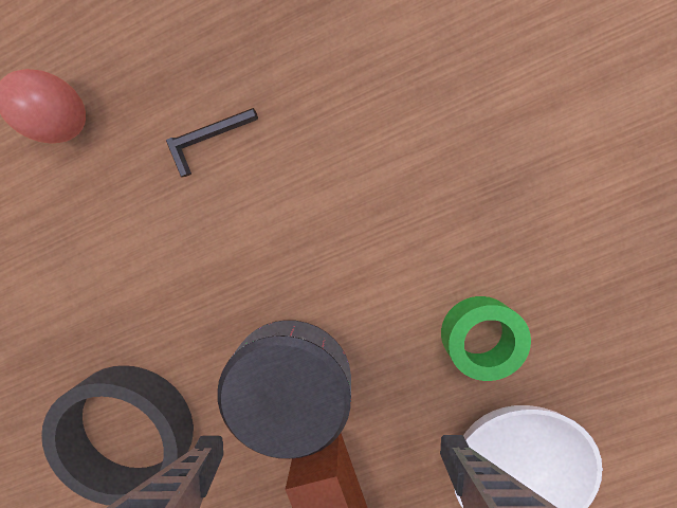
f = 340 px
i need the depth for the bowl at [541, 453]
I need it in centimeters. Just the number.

24.2

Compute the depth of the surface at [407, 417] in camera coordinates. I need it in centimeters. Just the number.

24.5

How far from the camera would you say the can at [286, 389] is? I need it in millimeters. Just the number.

206

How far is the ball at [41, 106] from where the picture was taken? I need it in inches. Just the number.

7.2

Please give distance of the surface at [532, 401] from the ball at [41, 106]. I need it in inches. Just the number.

14.1

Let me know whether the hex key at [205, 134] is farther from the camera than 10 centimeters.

yes

